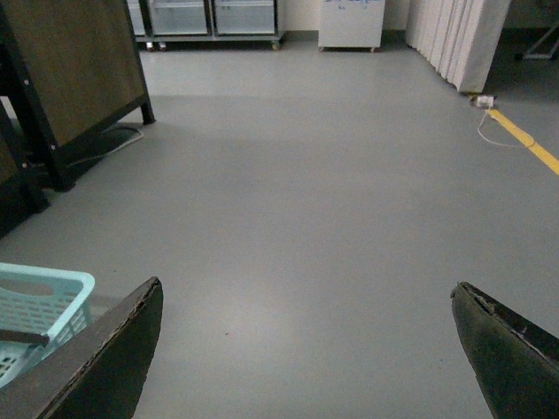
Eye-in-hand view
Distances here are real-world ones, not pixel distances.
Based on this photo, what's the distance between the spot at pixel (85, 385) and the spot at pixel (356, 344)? About 699 millimetres
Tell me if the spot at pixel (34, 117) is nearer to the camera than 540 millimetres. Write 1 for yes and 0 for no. 0
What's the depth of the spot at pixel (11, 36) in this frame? About 975 millimetres
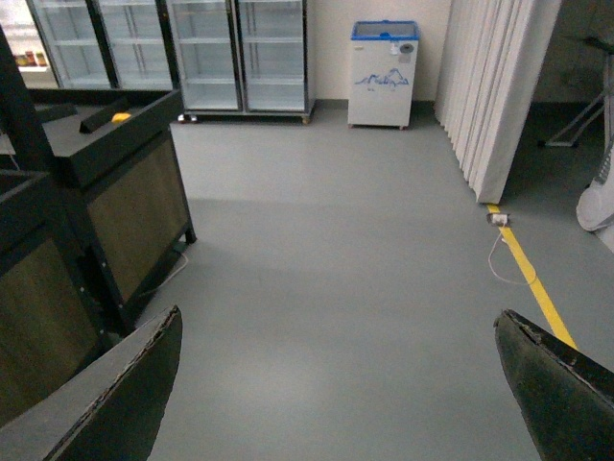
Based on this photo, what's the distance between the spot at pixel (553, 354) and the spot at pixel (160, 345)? About 85 millimetres
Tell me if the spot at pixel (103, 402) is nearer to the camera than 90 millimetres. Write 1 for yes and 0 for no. 1
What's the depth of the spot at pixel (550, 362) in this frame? About 80 millimetres
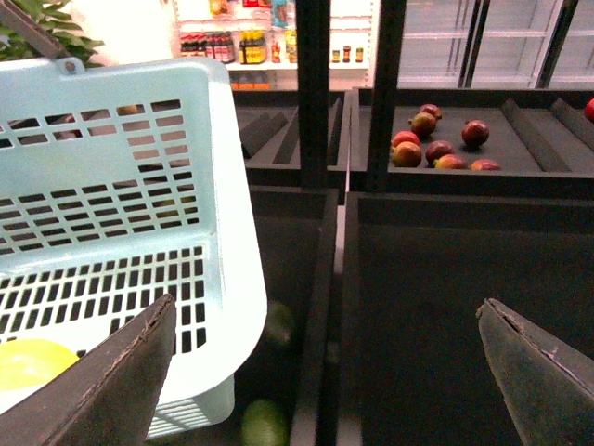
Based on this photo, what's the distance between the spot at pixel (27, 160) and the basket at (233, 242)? About 266 millimetres
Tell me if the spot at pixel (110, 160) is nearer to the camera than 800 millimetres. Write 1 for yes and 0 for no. 1
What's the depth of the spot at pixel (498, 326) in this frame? About 90 millimetres
